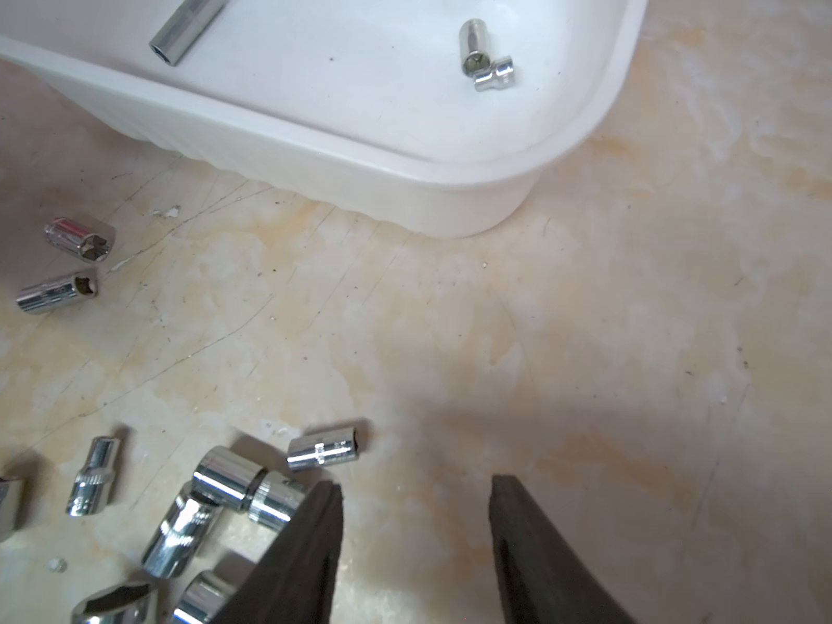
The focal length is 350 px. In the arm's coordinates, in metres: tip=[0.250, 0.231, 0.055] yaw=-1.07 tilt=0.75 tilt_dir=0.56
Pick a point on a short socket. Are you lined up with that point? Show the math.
Short socket: pixel (278, 497)
Where the gripper would land, going straight down: (419, 478)
Gap right in the picture ≈ -0.052 m
Gap up in the picture ≈ -0.005 m
Picture right, in the arm's axes = (cos(yaw), sin(yaw)) = (cos(-1.07), sin(-1.07)) = (0.480, -0.877)
Picture up, in the arm's axes = (-sin(yaw), cos(yaw)) = (0.877, 0.480)
Move = gap right · picture right + gap up · picture up = -0.052 · (0.480, -0.877) + (-0.005) · (0.877, 0.480) = (-0.029, 0.043) m
Goal = tip + move = (0.250, 0.231) + (-0.029, 0.043) = (0.221, 0.274) m
Distance to move = √((-0.029)² + 0.043²) = 0.052 m
Lined up (within 0.02 m)? 0.052 ≥ 0.02, so no
